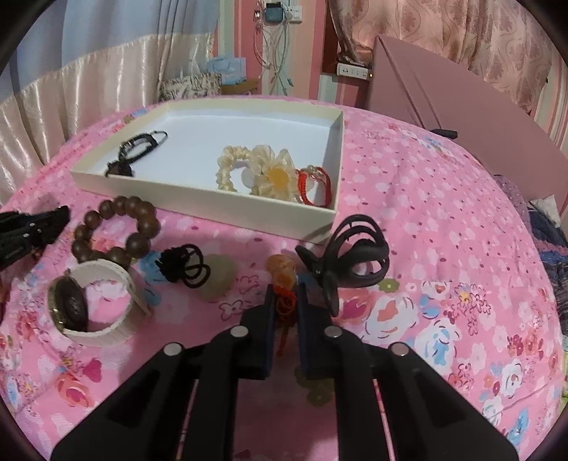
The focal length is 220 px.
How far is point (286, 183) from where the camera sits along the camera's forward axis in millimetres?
172

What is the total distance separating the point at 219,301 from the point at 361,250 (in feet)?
0.29

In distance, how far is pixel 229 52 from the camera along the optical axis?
0.81 metres

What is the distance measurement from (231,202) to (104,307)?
0.404 feet

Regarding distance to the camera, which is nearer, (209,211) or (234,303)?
(234,303)

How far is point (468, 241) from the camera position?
0.16 meters

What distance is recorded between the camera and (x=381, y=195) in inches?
7.79

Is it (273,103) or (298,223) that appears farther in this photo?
(273,103)

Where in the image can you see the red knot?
(286,301)

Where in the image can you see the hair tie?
[185,266]

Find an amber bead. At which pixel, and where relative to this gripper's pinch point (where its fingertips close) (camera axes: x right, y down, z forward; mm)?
[282, 270], offset (-2, -14, 1)

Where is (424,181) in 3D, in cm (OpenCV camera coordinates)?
(17.0, -6.3, 22.3)

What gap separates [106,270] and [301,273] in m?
0.14

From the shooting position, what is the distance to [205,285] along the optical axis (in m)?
0.13

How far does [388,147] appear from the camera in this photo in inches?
10.57

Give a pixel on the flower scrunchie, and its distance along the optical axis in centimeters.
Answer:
(270, 174), 17.1 centimeters

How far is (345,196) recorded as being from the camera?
19.7 cm

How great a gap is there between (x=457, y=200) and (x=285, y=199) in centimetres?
21.4

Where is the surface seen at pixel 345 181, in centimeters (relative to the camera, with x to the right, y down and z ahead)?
(6.3, -5.3, 21.4)

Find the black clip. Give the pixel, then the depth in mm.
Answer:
(355, 252), 116 mm

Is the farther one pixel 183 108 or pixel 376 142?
pixel 183 108

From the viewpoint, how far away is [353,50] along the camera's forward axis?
2.352 ft
